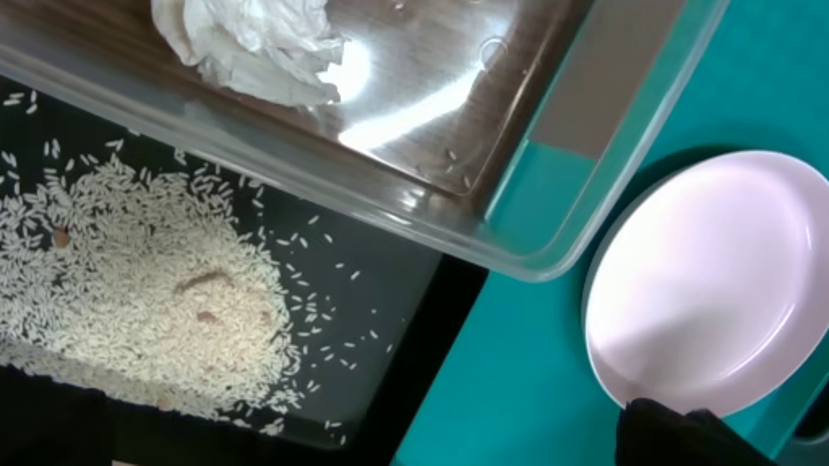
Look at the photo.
Q1. Does the TCP fall short of the white bowl at pixel 717,278 after 60 cm along its heading? Return JSON.
A1. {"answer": false}

Q2. I need the distance from the fingertips to the teal tray at pixel 508,444. (in centimetres) Return JSON.
A2. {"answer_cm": 30.8}

Q3. In this wrist-cam shot, is the white bowl at pixel 717,278 on the left or the right side of the fingers? Return JSON.
A3. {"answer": "right"}

